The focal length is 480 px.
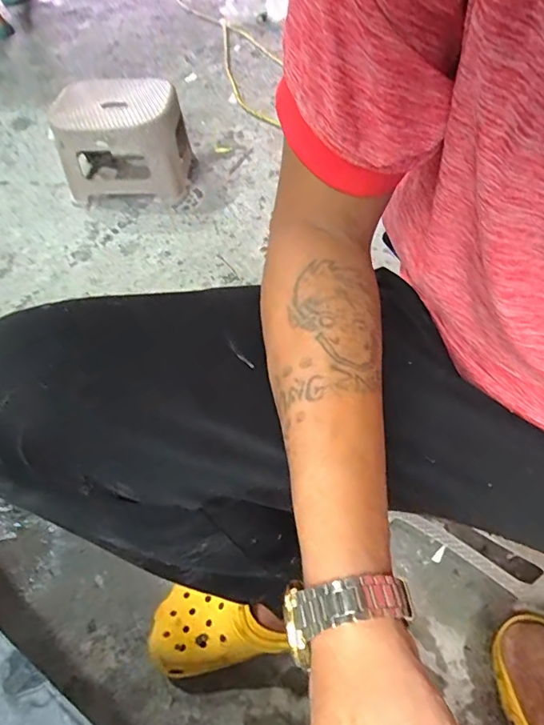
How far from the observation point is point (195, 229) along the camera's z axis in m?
1.042

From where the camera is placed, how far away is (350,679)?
0.180 m

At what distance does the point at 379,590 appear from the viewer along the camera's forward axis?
0.199 m

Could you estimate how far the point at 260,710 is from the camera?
534 mm

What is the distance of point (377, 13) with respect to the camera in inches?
8.35

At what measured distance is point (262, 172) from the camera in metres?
1.187

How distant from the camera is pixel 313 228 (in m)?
0.302

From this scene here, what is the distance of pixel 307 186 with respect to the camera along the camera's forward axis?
310mm

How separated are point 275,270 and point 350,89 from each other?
0.356 ft

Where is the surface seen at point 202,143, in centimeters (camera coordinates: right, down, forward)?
(-18.3, -57.1, 125.8)

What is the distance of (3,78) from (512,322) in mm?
1853

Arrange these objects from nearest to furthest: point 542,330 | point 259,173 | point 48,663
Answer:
point 542,330, point 48,663, point 259,173

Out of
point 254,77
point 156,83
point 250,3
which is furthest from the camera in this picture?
point 250,3

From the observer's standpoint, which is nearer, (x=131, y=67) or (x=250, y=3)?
(x=131, y=67)

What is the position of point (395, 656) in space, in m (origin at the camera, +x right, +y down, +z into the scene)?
(0.047, 0.111, 0.183)

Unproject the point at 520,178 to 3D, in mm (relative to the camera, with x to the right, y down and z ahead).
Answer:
(107, -79, 207)

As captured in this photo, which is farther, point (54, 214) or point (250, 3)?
point (250, 3)

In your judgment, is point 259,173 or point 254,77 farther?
point 254,77

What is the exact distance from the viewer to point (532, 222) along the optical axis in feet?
0.722

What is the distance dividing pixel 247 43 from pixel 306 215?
176.0cm

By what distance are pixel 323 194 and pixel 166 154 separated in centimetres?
87.5

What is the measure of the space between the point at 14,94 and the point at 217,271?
105.1 cm

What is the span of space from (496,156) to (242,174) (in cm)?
105.3
